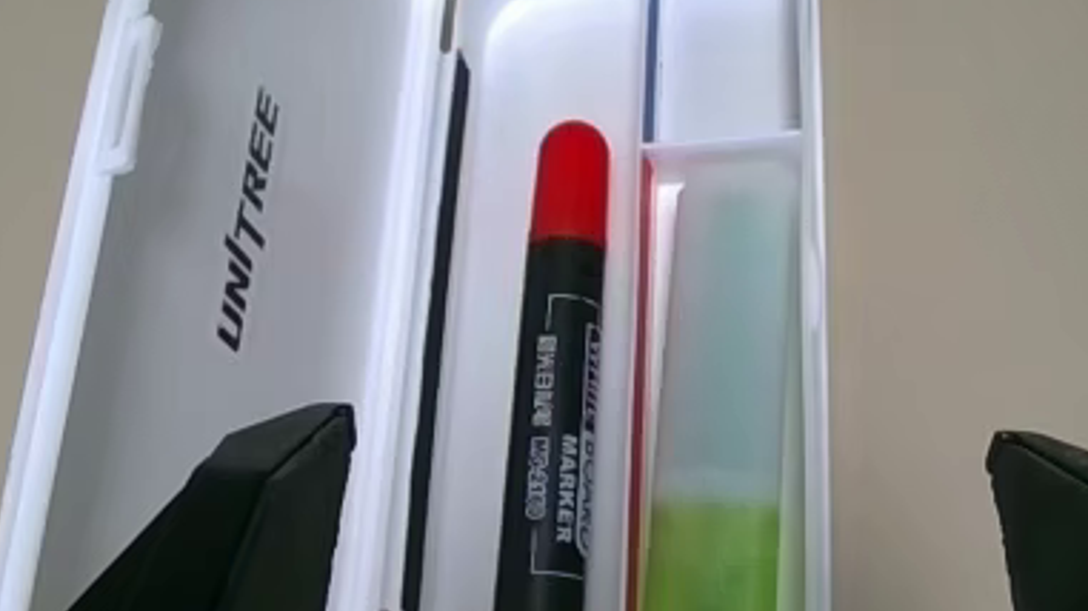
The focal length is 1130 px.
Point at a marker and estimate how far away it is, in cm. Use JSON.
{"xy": [541, 589], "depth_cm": 22.0}
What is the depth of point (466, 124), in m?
0.272
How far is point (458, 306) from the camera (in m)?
0.257
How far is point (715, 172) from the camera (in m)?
0.253
